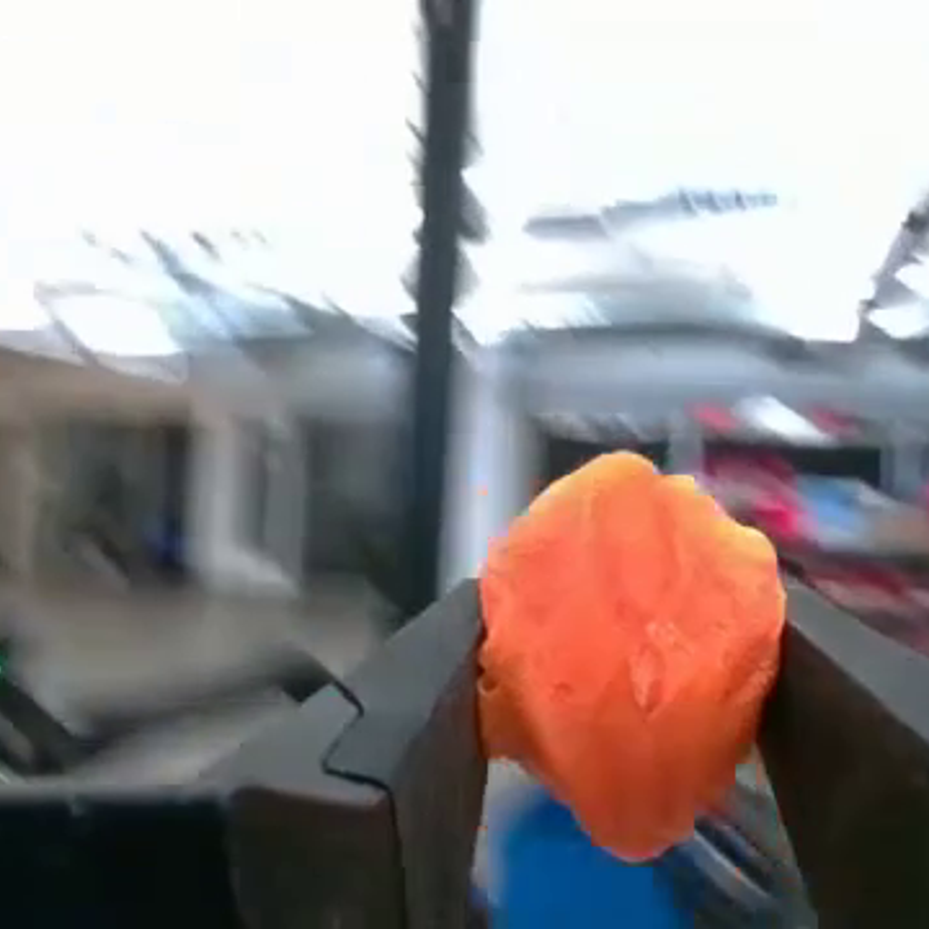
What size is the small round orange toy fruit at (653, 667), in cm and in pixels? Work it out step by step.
True size ≈ 3.5 cm
Edge pixels: (499, 539), (749, 747)
Size in the image = √((749 − 499)² + (747 − 539)²) = 325 px
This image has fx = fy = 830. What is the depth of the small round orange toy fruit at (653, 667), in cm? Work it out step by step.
Distance = focal length × true size ÷ size in the image = 830 × 3.5 ÷ 325 = 8.9 cm
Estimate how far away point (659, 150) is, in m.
3.403
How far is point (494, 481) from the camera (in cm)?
499.0
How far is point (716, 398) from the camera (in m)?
4.904
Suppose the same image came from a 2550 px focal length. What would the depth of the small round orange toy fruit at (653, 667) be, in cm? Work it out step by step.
Distance = focal length × true size ÷ size in the image = 2550 × 3.5 ÷ 325 = 27.5 cm
